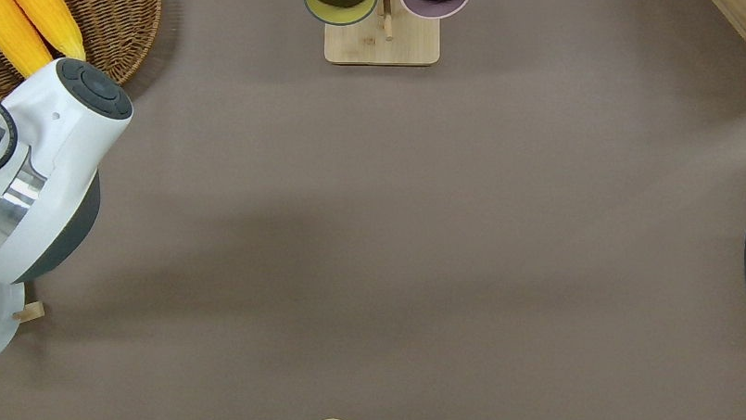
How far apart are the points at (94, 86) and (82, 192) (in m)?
0.09
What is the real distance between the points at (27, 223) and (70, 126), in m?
0.08
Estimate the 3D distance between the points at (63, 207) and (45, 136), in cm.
5.5
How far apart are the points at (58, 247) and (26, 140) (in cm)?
9.3
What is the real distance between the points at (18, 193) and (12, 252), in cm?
4.2
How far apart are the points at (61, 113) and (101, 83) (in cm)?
4.8
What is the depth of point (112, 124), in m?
0.51
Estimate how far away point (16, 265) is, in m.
0.46
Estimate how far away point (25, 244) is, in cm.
45.2
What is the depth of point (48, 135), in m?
0.48
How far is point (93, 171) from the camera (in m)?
0.51
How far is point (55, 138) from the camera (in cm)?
48.0
